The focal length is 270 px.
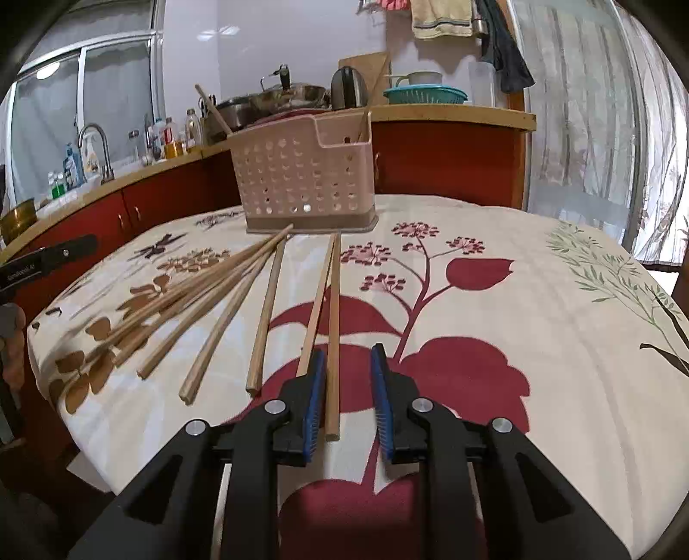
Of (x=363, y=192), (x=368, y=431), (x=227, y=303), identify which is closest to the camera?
(x=368, y=431)

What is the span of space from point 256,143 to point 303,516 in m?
0.35

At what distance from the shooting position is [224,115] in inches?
35.74

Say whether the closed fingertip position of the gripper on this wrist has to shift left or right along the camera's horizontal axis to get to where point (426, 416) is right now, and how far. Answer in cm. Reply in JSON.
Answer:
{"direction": "right", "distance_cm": 2.3}

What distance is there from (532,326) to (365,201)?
0.22 meters

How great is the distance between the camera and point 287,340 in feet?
0.54

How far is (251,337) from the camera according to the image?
0.549 ft

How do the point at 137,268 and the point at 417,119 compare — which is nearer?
the point at 137,268

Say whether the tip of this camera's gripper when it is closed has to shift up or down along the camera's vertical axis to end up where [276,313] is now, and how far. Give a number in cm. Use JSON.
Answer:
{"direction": "up", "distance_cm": 2.0}

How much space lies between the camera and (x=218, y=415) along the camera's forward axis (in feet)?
0.38

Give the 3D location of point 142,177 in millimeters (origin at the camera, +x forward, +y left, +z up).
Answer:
(669, 731, 407)

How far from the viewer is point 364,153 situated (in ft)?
0.87

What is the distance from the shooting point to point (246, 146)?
282 millimetres

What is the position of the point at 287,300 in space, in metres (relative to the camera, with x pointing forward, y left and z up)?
(0.203, 0.046, -0.007)

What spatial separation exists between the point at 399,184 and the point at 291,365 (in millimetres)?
580

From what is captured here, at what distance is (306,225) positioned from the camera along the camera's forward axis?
322 millimetres

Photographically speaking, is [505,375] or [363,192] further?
[363,192]

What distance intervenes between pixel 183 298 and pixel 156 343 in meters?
0.06

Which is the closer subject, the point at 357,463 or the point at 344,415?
the point at 357,463

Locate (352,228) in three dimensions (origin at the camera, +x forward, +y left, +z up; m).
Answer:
(0.311, -0.007, 0.074)

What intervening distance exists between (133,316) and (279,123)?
25.8cm

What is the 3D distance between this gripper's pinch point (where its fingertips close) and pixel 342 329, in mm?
41

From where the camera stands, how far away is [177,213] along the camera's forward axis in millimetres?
854

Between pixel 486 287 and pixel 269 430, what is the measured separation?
18.9 cm

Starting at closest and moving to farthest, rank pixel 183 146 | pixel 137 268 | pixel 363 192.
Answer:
1. pixel 363 192
2. pixel 137 268
3. pixel 183 146

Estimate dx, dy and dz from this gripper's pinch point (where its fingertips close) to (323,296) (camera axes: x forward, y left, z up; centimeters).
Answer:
(7.3, 1.9, 3.2)

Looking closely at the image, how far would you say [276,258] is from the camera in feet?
0.86
